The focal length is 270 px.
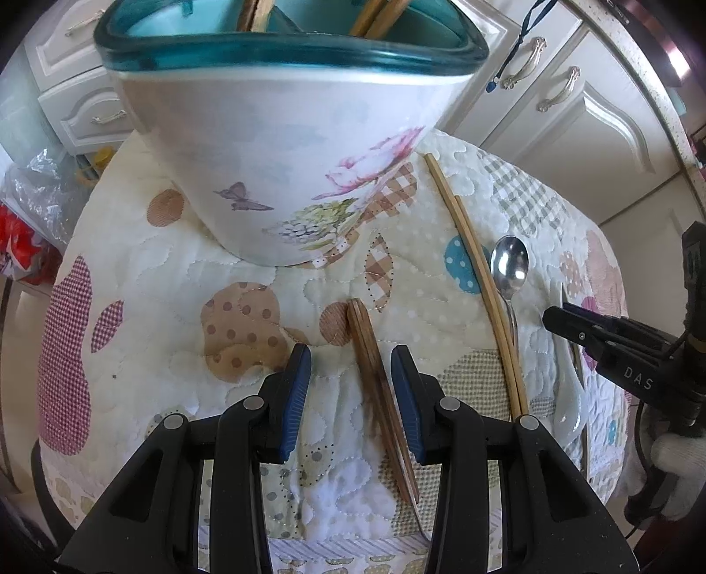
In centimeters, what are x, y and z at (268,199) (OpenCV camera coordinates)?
(-2.2, -2.4, 7.0)

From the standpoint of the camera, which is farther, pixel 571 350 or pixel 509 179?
pixel 509 179

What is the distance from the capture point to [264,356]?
12.4 centimetres

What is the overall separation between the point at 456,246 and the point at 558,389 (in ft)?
0.479

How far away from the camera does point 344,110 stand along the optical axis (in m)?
0.042

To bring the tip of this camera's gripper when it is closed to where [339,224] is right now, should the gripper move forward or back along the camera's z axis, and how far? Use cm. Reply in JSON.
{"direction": "back", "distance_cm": 2.4}

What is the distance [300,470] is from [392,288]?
0.357 ft

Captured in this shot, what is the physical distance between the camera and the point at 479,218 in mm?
184

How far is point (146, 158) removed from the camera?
5.50 inches

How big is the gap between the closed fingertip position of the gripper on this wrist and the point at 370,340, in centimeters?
1.4

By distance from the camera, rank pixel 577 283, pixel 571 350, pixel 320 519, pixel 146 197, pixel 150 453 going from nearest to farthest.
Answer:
pixel 150 453 → pixel 320 519 → pixel 146 197 → pixel 571 350 → pixel 577 283

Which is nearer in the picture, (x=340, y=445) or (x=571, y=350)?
(x=340, y=445)

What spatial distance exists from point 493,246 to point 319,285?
131 mm

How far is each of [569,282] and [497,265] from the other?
4.61 inches

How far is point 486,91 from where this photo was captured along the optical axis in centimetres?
26.5

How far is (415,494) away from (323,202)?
151mm

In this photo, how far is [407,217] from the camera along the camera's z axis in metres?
0.167

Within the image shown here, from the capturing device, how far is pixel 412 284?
15.4cm

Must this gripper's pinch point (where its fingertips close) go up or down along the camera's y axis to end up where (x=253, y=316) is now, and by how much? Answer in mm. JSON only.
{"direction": "up", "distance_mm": 21}

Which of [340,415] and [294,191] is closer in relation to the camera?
[294,191]

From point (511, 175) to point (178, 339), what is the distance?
29.3 cm

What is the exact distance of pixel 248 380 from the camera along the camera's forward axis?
0.119 m

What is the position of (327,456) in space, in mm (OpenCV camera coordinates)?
(-11, 82, 115)

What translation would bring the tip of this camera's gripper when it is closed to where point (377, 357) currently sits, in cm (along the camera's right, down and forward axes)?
(1.4, -0.1, 0.2)

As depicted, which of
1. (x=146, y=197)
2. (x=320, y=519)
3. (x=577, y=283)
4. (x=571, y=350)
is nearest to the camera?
(x=320, y=519)

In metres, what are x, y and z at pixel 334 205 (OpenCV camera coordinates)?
(-0.005, -0.026, 0.083)

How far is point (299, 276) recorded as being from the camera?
0.140 metres
